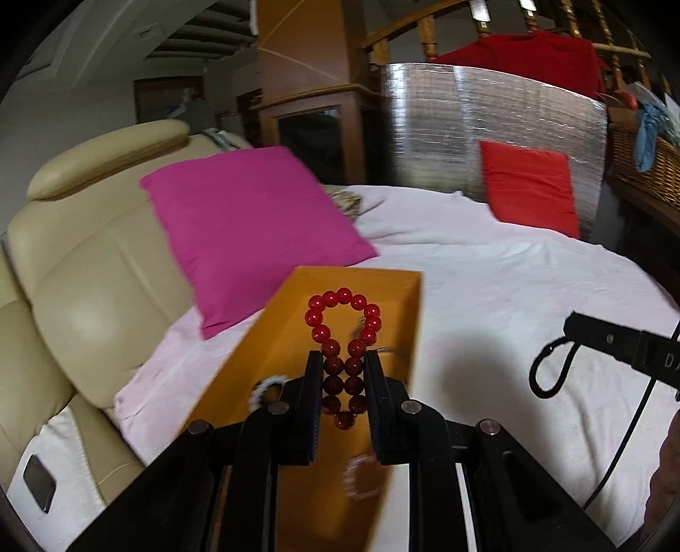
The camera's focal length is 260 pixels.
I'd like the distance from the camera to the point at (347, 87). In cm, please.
69.9
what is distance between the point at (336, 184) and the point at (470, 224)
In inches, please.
21.9
